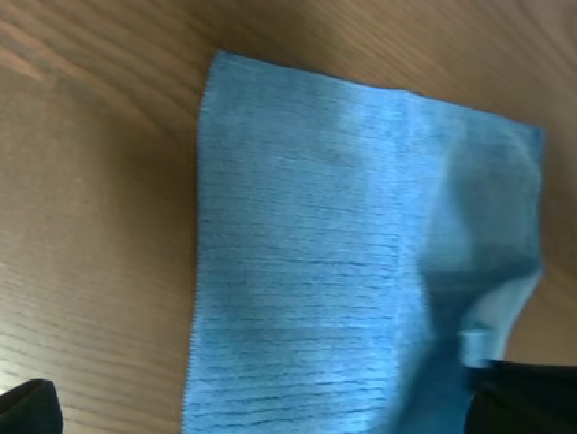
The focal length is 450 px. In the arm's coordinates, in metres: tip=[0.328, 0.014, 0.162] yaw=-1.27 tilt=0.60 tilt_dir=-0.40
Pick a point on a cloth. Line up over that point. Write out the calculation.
Cloth: at (369, 184)
Spot straight below the gripper: (134, 302)
Offset right in the picture ≈ 0.160 m
Offset up in the picture ≈ 0.077 m
Picture right, in the arm's axes = (cos(yaw), sin(yaw)) = (cos(-1.27), sin(-1.27)) = (0.296, -0.955)
Picture up, in the arm's axes = (-sin(yaw), cos(yaw)) = (0.955, 0.296)
Move = offset right · picture right + offset up · picture up = 0.160 · (0.296, -0.955) + 0.077 · (0.955, 0.296) = (0.121, -0.130) m
Goal = tip + move = (0.328, 0.014) + (0.121, -0.130) = (0.449, -0.116) m
Distance to move = √(0.121² + (-0.130)²) = 0.178 m
Lined up to begin with (within 0.02 m)? 0.178 ≥ 0.02, so no
